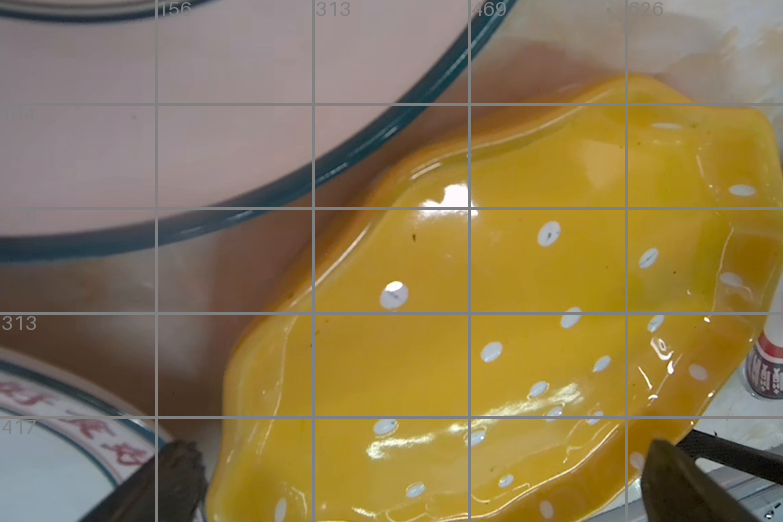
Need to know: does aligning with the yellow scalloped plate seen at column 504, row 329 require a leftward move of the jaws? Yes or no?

No

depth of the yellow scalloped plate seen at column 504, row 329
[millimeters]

148

